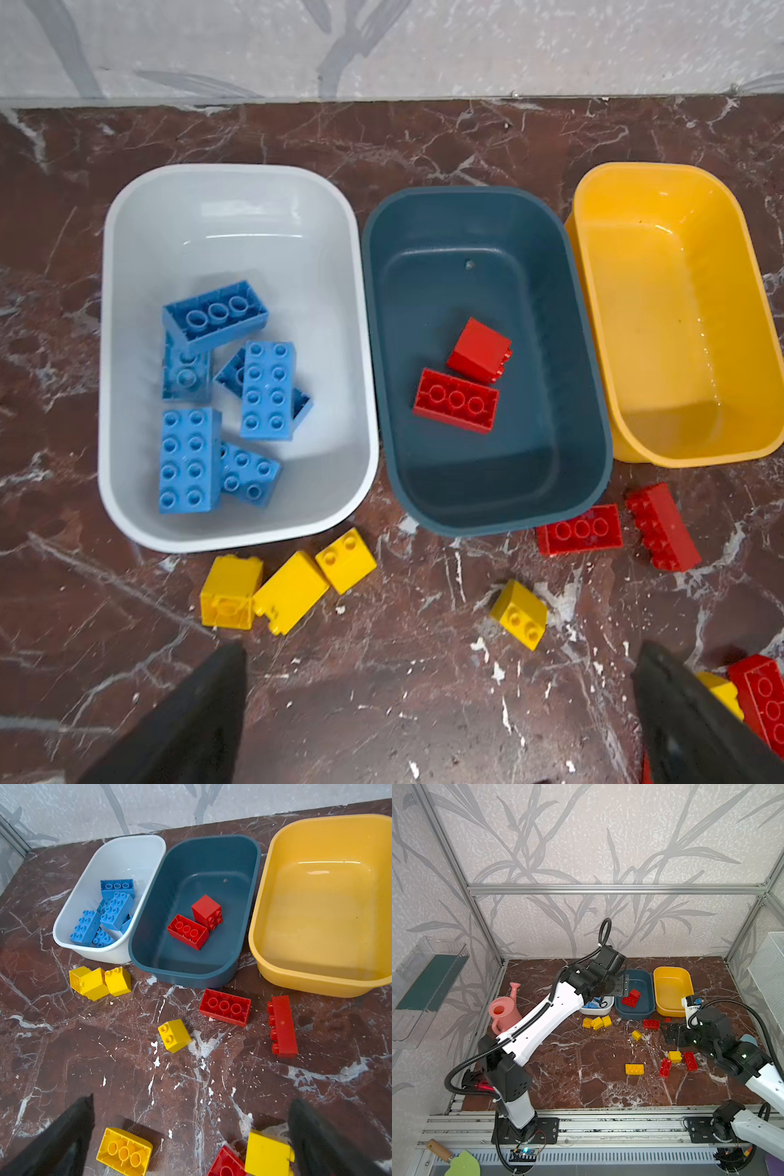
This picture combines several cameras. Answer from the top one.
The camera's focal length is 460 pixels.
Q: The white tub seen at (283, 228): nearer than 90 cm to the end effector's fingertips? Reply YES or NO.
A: YES
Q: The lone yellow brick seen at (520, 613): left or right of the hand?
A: The lone yellow brick seen at (520, 613)? right.
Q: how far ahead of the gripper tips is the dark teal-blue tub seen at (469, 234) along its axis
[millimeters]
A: 361 mm ahead.
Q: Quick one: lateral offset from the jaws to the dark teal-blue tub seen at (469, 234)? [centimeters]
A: Best guess: 2.8 cm to the right.
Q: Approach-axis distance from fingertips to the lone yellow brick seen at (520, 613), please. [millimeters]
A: Approx. 170 mm.
